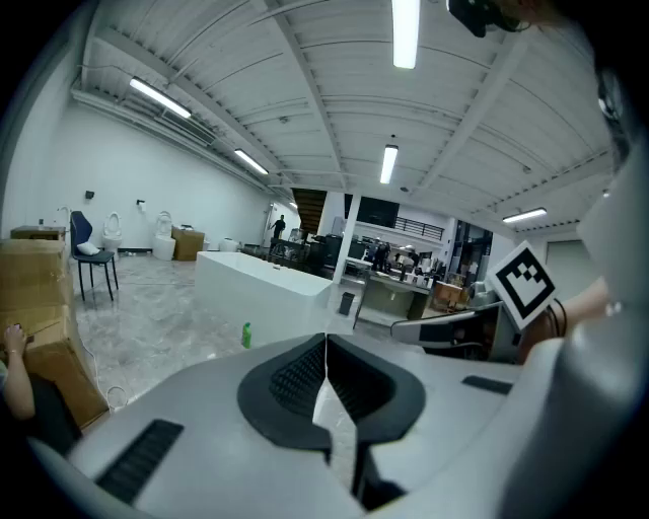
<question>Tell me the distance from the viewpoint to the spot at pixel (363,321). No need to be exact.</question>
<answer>The spot at pixel (363,321) sits 223 cm from the camera.</answer>
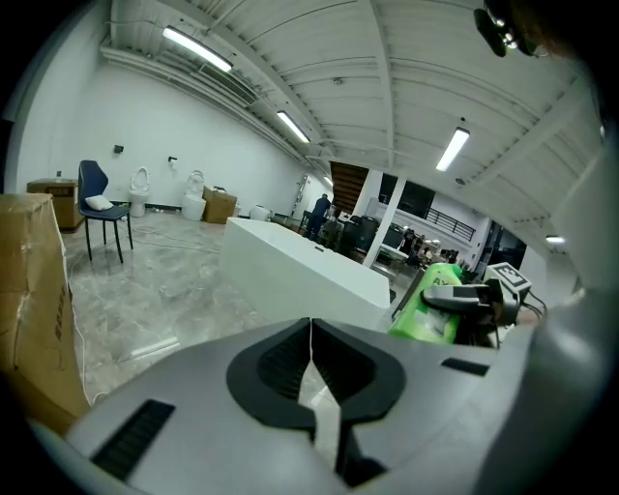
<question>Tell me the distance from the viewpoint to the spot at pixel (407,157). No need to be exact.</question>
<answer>The spot at pixel (407,157) sits 285 cm from the camera.</answer>
